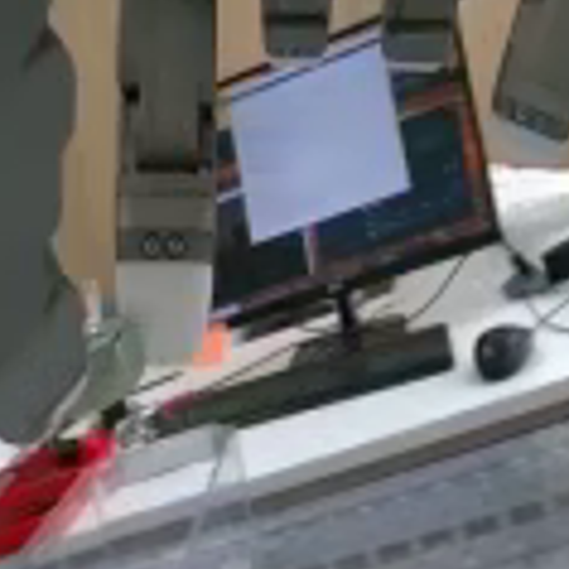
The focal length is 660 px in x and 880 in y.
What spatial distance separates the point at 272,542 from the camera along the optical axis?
0.429 m

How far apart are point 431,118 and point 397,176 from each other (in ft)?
0.286

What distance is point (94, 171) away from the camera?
2.800 meters

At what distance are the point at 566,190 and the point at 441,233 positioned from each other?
22.5 centimetres

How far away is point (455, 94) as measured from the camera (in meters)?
1.060

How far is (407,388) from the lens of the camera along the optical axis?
2.804 ft

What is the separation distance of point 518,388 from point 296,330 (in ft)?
2.149

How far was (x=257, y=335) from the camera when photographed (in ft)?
4.678

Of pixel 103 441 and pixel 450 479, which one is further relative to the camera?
pixel 103 441

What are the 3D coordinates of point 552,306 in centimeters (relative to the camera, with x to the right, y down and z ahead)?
(39.2, 2.4, 98.5)

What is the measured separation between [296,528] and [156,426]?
2.154 ft

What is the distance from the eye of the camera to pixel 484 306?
3.644ft

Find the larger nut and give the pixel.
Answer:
(108, 359)

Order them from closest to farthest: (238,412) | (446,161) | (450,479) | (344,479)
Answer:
(450,479) < (344,479) < (238,412) < (446,161)

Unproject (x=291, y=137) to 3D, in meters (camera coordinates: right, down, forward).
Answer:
(0.011, -0.187, 1.115)

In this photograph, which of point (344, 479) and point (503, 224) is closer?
point (344, 479)

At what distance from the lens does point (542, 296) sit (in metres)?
1.043

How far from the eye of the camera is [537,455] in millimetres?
423
